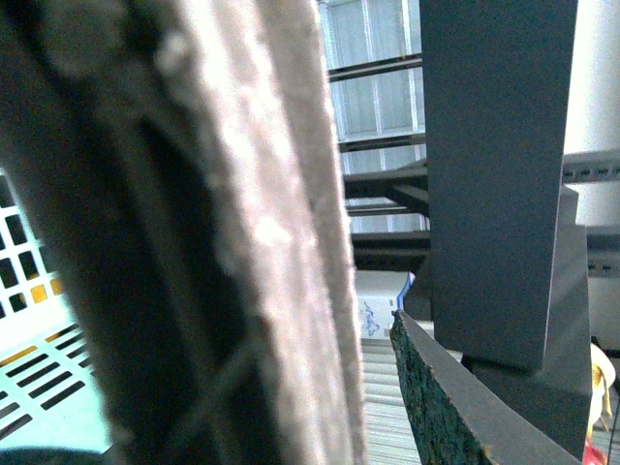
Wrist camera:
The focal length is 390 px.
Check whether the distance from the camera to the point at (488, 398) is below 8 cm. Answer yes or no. Yes
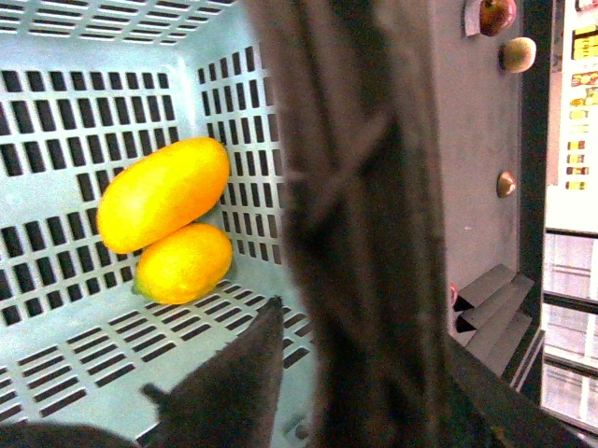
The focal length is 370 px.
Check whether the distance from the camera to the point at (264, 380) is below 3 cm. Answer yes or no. No
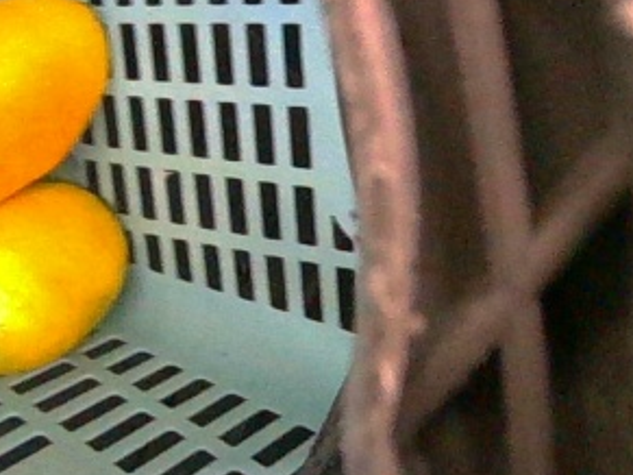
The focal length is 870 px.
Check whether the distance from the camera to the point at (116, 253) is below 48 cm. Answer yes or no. Yes
